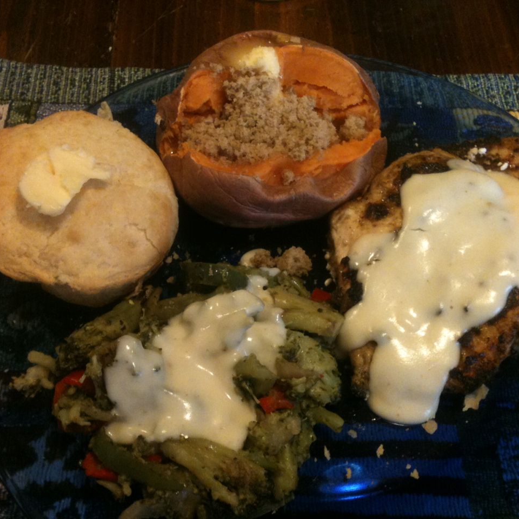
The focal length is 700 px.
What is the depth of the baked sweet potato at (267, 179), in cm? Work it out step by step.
Edges: (156, 140), (386, 140)
Real size ≈ 9.8 cm
Size in pixels = 386 − 156 = 230 px
Depth = focal length × real size ÷ size in pixels = 700 × 9.8 ÷ 230 = 29.8 cm
